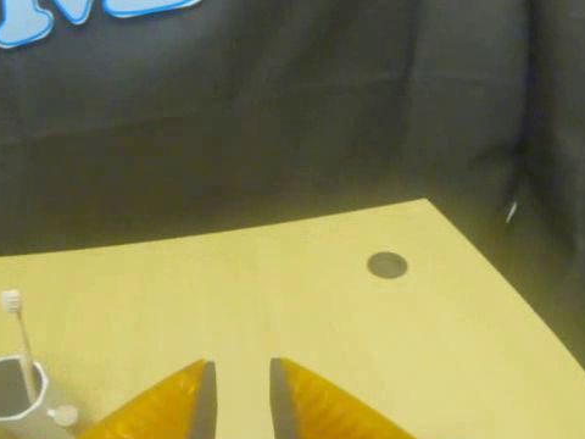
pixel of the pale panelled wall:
Not in view
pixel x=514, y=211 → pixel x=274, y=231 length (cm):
46.6
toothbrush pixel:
x=23, y=344
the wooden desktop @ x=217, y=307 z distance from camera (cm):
45.2
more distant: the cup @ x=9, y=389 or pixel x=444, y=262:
pixel x=444, y=262
